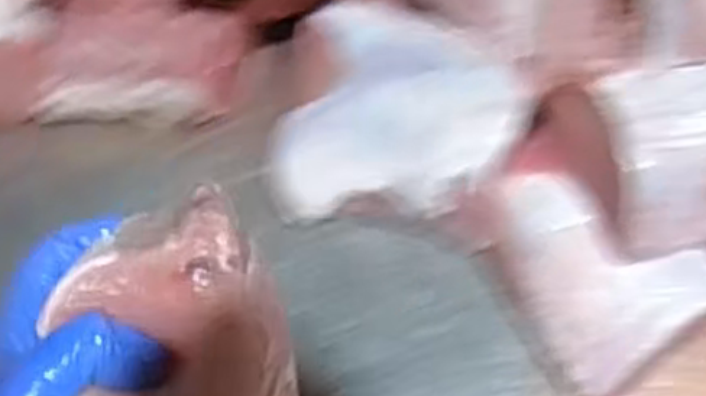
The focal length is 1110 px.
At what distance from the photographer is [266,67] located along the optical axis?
74.2 centimetres

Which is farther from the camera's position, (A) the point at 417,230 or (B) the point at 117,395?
(A) the point at 417,230

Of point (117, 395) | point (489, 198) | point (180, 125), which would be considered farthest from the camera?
point (180, 125)

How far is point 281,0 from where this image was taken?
712 mm

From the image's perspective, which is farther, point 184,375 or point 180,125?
point 180,125

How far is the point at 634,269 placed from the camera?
614 millimetres

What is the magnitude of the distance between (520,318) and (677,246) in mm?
98

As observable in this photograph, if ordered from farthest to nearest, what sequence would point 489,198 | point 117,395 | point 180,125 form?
point 180,125 → point 489,198 → point 117,395

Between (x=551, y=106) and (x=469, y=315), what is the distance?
13.3 cm

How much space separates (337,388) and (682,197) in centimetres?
22.2

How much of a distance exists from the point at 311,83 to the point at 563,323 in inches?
8.42

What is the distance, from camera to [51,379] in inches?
14.85

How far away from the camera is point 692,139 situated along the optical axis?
1.927 ft

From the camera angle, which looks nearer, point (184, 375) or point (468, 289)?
point (184, 375)

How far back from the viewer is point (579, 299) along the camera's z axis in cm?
62.5

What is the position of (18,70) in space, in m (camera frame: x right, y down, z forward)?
(-0.212, -0.081, 0.703)

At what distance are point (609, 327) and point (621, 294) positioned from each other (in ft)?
0.064

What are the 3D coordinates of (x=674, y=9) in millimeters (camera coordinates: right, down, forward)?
(173, -101, 594)

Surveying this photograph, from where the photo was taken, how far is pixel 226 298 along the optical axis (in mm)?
393

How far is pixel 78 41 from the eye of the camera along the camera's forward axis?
708 millimetres

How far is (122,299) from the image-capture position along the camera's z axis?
393 mm

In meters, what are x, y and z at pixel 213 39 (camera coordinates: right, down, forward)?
(-0.087, -0.099, 0.692)

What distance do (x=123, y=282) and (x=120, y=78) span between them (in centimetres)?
32.7
